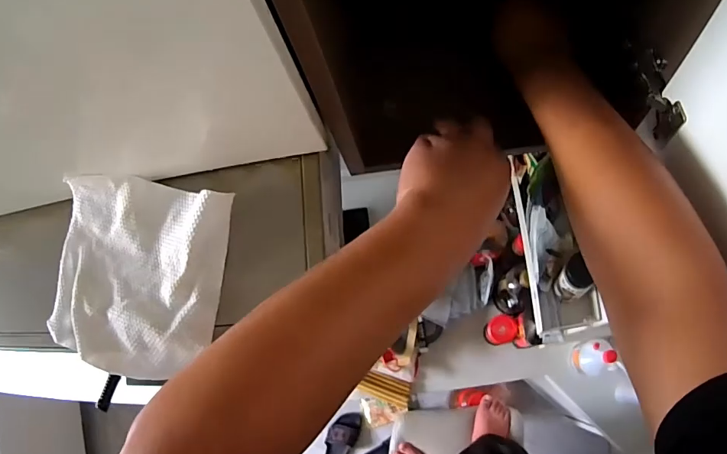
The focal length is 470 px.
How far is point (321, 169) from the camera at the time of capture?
40.4 centimetres

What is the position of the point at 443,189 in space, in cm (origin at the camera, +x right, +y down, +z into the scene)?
(5.9, -2.8, 34.3)

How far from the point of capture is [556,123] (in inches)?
14.13

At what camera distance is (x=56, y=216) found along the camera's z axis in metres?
0.440

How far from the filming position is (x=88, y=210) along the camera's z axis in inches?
15.80

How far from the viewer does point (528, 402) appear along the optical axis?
1.540 metres

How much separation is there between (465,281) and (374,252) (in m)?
0.786

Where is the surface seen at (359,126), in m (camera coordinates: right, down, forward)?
(-0.004, -0.104, 0.483)

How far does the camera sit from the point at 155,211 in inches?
15.95

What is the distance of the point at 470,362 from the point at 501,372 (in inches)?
4.62

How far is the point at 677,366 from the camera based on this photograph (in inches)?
8.94

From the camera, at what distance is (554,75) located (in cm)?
39.4

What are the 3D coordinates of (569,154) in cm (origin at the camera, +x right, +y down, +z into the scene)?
(16.3, -5.7, 34.5)

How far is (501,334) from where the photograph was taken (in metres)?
0.968
